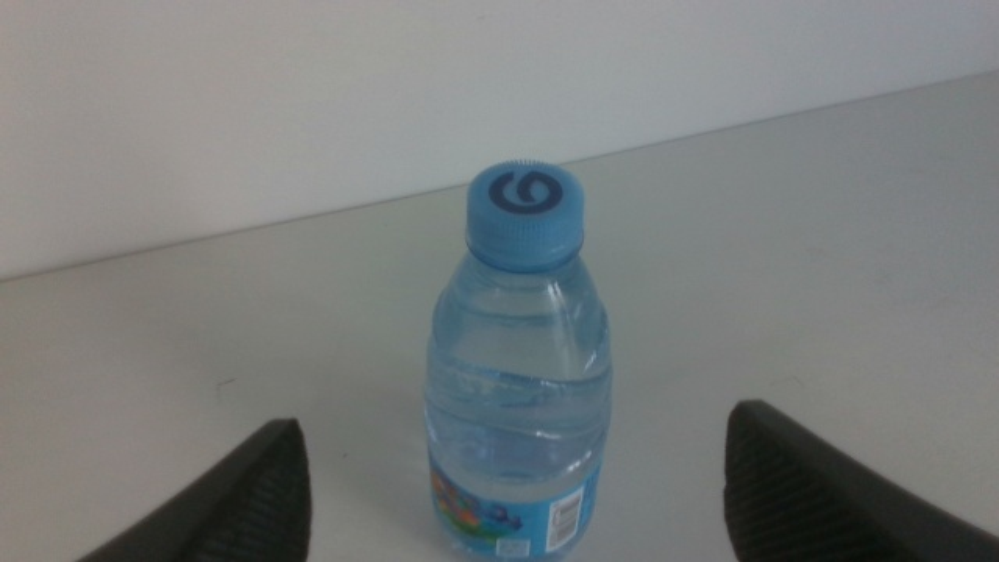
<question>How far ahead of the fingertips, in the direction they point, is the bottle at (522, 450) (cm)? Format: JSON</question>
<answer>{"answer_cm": 10}</answer>
